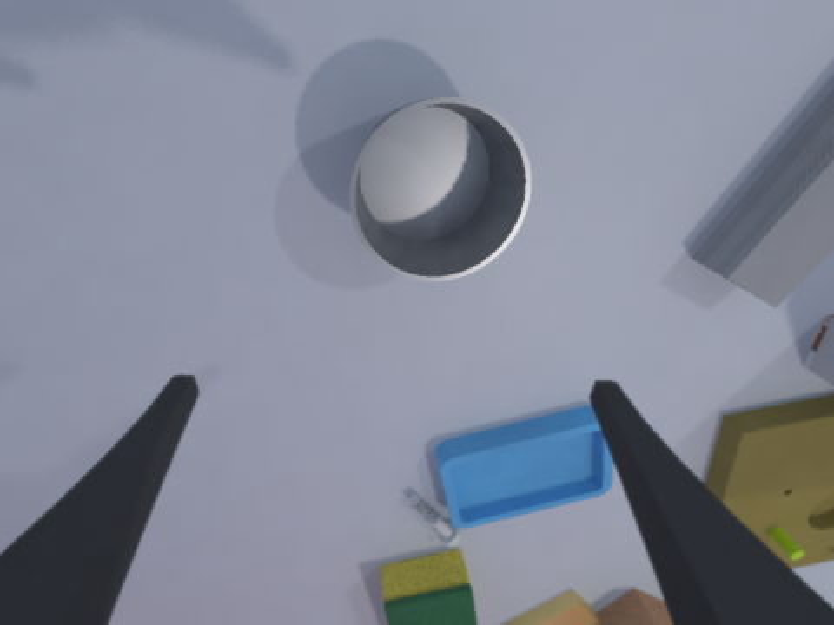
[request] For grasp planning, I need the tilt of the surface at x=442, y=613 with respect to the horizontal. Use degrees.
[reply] 0 deg
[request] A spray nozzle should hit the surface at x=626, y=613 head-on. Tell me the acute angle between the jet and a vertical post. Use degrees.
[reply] 90 deg
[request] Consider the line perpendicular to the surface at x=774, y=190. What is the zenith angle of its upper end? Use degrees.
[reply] 90 deg
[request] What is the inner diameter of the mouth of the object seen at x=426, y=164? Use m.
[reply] 0.07 m
